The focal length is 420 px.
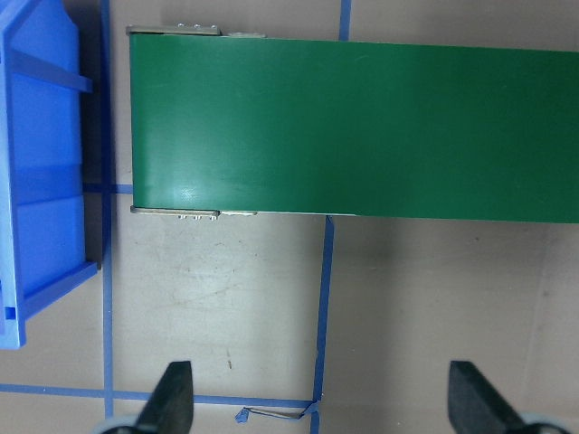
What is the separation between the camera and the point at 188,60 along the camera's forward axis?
14.12 inches

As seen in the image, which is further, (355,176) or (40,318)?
(40,318)

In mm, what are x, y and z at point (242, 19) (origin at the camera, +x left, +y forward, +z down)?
(49, 418, -199)

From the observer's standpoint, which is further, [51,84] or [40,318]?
[40,318]

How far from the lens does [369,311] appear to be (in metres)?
0.467

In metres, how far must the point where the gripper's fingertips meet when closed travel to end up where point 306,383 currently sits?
0.346

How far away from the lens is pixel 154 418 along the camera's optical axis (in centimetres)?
11.0

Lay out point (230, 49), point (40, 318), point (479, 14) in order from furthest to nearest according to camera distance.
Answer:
point (40, 318)
point (479, 14)
point (230, 49)

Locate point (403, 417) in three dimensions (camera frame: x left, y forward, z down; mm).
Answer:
(-130, 487, 231)

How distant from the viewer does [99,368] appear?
1.560 feet

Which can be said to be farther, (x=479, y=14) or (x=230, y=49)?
(x=479, y=14)

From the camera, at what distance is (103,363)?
1.558 feet

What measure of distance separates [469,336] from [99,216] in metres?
0.428

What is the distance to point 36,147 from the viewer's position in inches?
13.77

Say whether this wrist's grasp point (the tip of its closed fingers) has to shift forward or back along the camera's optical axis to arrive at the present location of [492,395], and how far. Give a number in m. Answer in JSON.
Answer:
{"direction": "back", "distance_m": 0.040}

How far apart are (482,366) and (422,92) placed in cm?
31.8

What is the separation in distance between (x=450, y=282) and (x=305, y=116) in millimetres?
248

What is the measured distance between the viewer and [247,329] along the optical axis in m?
0.470

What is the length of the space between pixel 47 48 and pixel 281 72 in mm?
199

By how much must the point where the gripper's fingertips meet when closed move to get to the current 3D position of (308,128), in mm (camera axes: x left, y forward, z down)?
(-3, 209, -137)

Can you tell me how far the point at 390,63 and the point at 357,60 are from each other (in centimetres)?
2.8

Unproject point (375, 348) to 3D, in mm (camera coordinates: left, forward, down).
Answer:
(-95, 474, 147)

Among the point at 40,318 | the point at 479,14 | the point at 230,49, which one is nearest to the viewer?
the point at 230,49

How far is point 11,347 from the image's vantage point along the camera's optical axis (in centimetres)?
32.2

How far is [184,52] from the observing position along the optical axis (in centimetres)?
35.8

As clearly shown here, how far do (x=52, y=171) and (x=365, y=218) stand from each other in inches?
12.10

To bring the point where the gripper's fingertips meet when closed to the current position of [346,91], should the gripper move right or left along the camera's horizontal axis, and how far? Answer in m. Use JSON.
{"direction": "right", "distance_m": 0.035}
